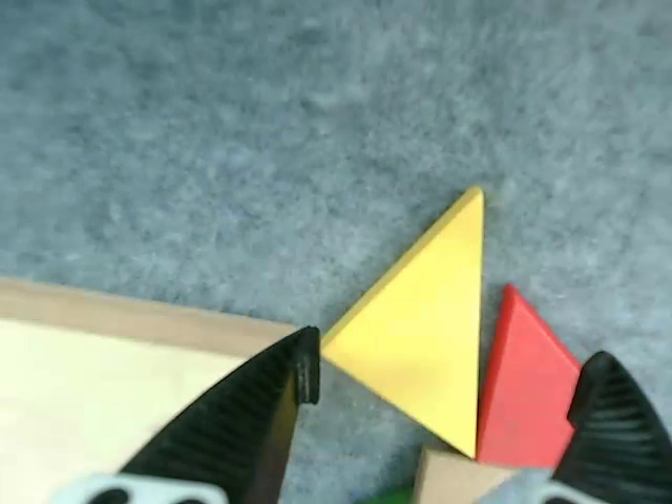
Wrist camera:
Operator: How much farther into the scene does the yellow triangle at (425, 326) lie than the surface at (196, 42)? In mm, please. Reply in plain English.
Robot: Roughly 25 mm farther from the camera.
